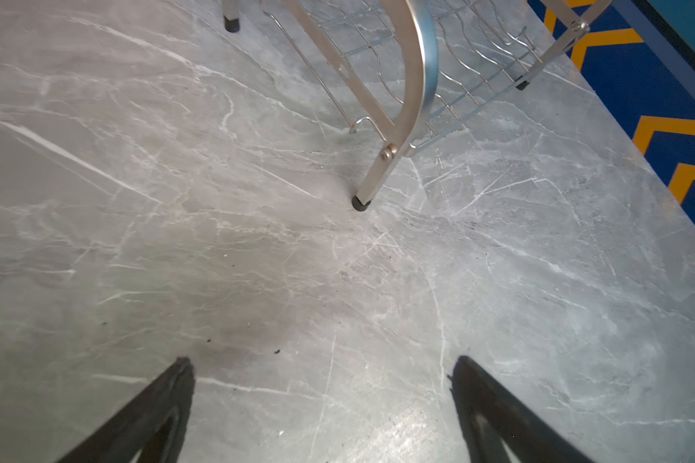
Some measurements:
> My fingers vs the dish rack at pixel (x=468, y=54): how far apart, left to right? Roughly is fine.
right 20 centimetres
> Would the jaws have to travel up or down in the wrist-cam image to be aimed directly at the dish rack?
up
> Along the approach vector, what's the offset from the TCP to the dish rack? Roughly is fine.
37 centimetres
